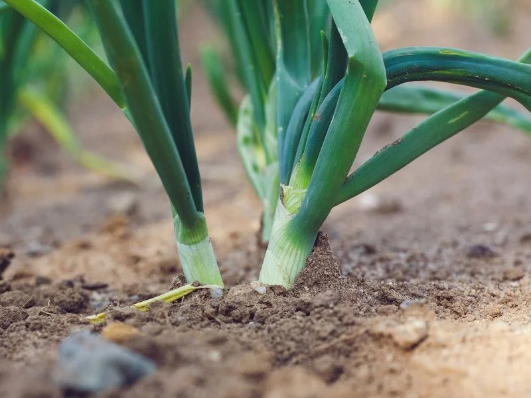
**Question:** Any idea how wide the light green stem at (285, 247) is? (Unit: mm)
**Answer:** Something like 21 mm.

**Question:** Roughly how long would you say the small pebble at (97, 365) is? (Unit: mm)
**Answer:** close to 37 mm

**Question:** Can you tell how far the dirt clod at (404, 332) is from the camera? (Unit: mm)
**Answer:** Roughly 414 mm from the viewpoint.

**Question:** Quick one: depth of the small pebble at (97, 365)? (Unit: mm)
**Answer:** It's about 368 mm away.

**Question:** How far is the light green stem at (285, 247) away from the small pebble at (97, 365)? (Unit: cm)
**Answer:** Roughly 13.7 cm in a straight line.

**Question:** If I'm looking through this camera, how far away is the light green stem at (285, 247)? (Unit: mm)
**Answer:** 477 mm from the camera.

